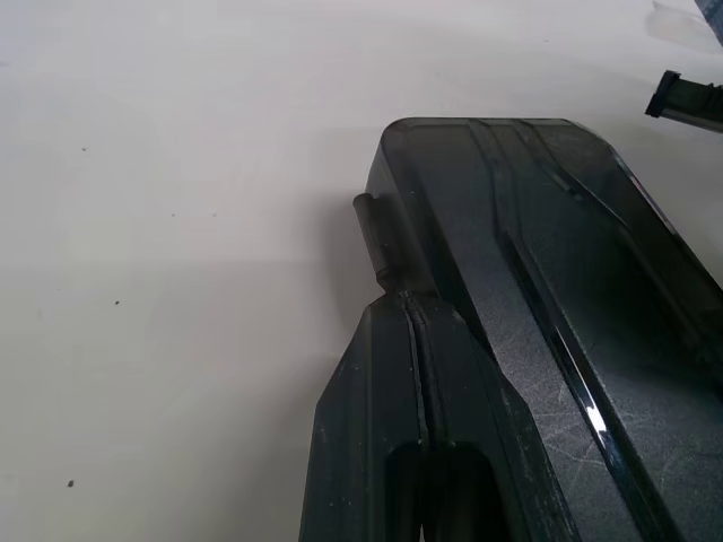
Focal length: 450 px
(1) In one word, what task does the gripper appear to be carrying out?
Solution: Grasping
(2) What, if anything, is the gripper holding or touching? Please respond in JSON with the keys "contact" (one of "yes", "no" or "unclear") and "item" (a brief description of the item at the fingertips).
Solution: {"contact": "unclear", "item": "small dark cylindrical part on the side of a black case"}
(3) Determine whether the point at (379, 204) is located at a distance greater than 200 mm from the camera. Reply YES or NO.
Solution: NO
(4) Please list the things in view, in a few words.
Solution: Black gripper fingers, black ridged case, white surface, dark object at right edge
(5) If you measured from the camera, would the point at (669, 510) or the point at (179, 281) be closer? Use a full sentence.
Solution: Between the point at (669, 510) and the point at (179, 281), the one closer to the camera is the point at (669, 510).
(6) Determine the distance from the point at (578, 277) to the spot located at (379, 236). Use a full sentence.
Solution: The spot located at (379, 236) lies at a distance from the point at (578, 277) of about 47 mm.
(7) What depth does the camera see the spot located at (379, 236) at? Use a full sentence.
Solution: Looking through the camera, the spot located at (379, 236) is about 110 mm away.
